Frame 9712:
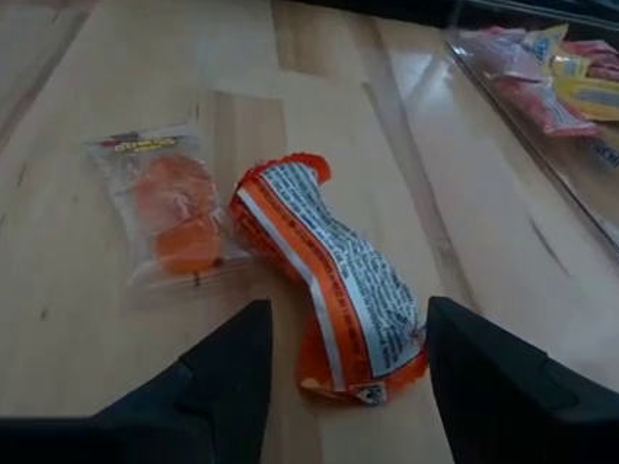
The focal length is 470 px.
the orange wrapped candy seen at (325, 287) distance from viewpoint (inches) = 4.2
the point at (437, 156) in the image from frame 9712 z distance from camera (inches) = 7.8
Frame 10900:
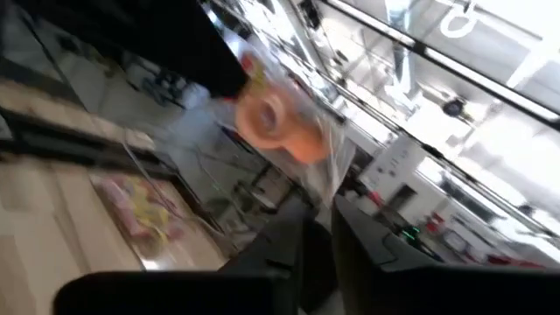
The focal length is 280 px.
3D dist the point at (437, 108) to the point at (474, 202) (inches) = 50.8
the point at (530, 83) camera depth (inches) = 97.3
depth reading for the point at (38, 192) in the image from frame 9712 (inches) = 5.3
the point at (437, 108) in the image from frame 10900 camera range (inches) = 149.3
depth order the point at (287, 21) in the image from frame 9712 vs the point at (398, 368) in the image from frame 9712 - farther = point at (287, 21) in the image from frame 9712
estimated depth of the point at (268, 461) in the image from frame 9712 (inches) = 3.8
